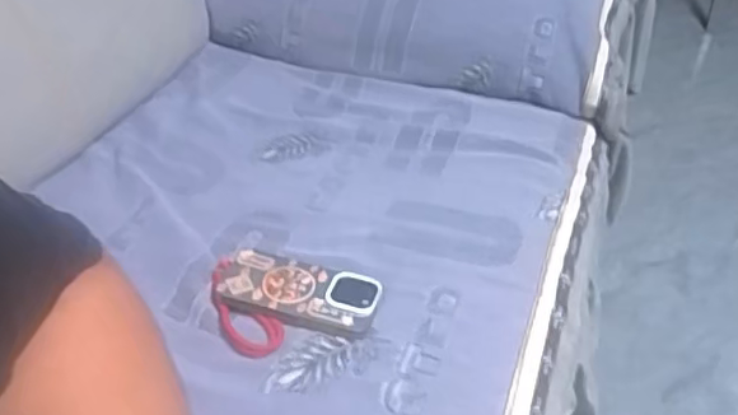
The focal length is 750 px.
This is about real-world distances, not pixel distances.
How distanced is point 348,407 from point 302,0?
662mm

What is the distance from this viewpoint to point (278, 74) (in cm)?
106.9

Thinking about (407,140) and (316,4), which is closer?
(407,140)

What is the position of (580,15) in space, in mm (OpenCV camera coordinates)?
(282, -255, 996)

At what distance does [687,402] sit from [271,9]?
34.04 inches

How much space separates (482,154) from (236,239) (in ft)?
1.047

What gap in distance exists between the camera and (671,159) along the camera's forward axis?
66.96 inches

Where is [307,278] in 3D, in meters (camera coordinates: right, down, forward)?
(-0.058, 0.067, 0.707)

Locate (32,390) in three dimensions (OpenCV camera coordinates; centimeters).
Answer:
(-12.2, 6.6, 27.2)

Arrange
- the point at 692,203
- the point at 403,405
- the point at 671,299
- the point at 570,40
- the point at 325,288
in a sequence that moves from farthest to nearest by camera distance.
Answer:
the point at 692,203 → the point at 671,299 → the point at 570,40 → the point at 325,288 → the point at 403,405

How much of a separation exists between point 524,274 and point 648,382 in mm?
570

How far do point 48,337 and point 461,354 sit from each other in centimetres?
42.3

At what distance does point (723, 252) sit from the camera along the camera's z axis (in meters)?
1.411

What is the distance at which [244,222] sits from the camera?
79.6 centimetres

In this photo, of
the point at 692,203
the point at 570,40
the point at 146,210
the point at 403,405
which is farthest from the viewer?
the point at 692,203

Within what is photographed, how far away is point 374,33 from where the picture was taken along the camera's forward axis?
1037mm

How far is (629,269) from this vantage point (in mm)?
1382

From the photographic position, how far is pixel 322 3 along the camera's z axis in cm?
106.8

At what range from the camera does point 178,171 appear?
0.864 metres

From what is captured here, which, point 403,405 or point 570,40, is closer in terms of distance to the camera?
point 403,405

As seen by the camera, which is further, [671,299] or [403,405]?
[671,299]

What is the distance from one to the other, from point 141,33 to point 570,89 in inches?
21.77

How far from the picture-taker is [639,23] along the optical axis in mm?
1080
